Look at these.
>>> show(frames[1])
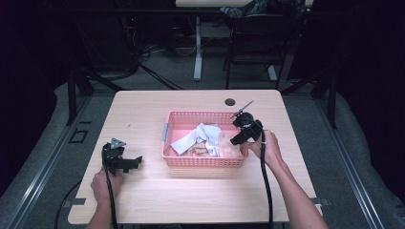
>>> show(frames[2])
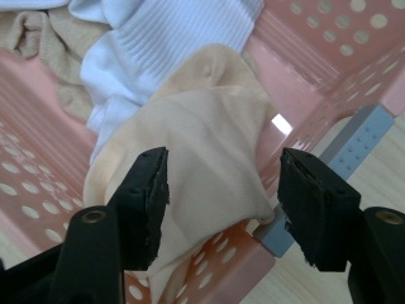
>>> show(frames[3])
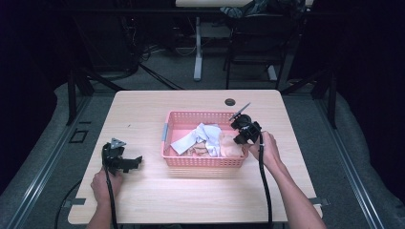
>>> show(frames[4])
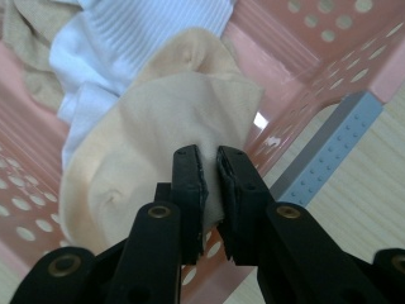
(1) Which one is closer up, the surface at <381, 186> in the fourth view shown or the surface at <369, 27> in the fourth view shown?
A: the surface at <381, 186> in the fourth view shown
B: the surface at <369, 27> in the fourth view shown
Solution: B
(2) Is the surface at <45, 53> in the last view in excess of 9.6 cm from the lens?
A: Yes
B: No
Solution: A
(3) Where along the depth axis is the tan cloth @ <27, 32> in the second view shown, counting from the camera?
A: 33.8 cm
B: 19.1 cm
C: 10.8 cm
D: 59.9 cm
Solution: B
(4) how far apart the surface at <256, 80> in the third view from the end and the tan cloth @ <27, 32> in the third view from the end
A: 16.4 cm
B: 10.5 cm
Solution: A
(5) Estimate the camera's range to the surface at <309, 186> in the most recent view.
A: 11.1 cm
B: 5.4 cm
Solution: A
